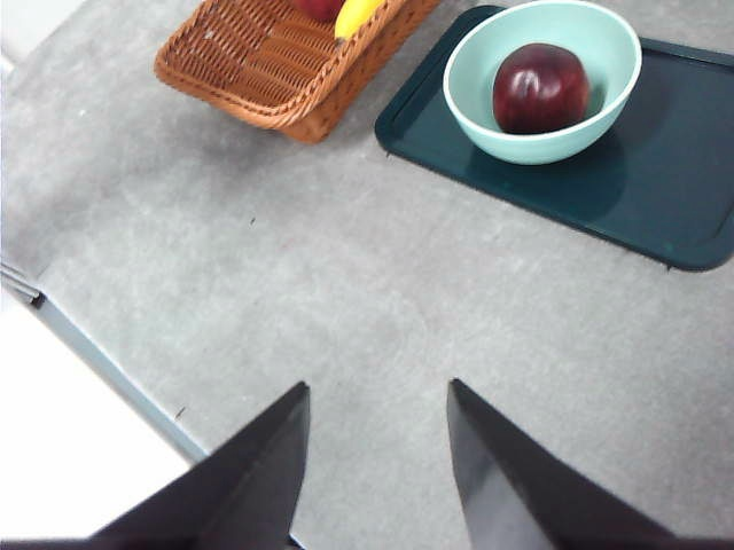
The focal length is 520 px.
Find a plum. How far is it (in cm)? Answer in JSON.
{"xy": [539, 88], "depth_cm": 32.3}
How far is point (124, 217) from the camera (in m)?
0.472
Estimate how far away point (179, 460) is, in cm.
34.4
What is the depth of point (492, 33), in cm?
36.4
